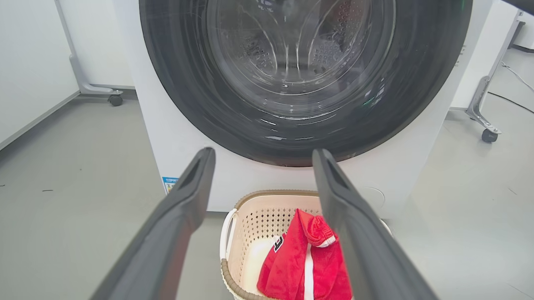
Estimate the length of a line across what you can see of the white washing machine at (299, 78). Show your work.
Real size ≈ 57.2 cm
Edges: (134, 78), (459, 78)
Apparent size = 459 - 134 = 325 px
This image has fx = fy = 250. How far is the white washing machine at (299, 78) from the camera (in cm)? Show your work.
Depth = focal length × real size / apparent size = 250 × 57.2 / 325 = 44.0 cm
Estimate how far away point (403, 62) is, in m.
0.370
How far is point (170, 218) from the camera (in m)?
0.069
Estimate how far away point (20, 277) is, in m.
0.481
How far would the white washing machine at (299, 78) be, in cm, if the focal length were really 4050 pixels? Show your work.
Depth = focal length × real size / apparent size = 4050 × 57.2 / 325 = 712.8 cm
